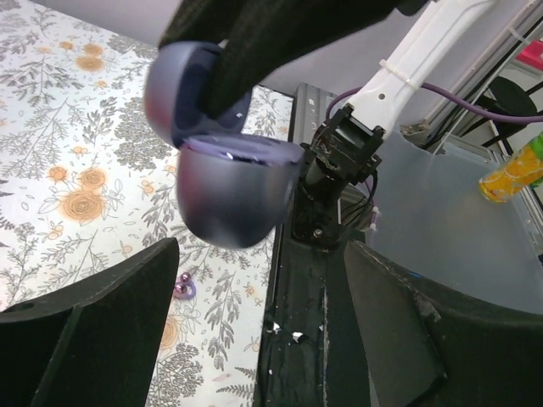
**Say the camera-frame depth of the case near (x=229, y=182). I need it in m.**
0.074 m

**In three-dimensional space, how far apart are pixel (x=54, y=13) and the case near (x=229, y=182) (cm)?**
71.0 cm

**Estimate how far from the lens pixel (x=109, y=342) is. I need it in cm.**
8.6 cm

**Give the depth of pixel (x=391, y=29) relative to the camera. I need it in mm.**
603 mm

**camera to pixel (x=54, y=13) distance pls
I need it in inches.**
22.9 in

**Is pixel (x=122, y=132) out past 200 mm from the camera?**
yes

